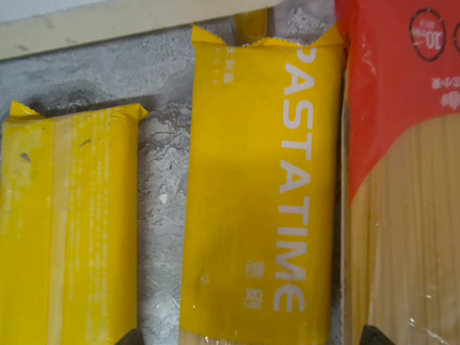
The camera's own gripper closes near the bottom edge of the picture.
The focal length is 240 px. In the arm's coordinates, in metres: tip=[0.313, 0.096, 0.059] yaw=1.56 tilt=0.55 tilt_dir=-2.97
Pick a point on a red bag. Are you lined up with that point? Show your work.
Red bag: at (421, 219)
Spot straight below the gripper: (251, 319)
Error right in the picture ≈ 0.079 m
Error up in the picture ≈ 0.046 m
Picture right, in the arm's axes = (cos(yaw), sin(yaw)) = (cos(1.56), sin(1.56)) = (0.011, 1.000)
Picture up, in the arm's axes = (-sin(yaw), cos(yaw)) = (-1.000, 0.011)
Move = error right * picture right + error up * picture up = 0.079 * (0.011, 1.000) + 0.046 * (-1.000, 0.011) = (-0.045, 0.080) m
Goal = tip + move = (0.313, 0.096) + (-0.045, 0.080) = (0.268, 0.176) m
Distance to move = sqrt((-0.045)^2 + 0.080^2) = 0.092 m
Lined up (within 0.02 m)? 0.092 >= 0.02, so no
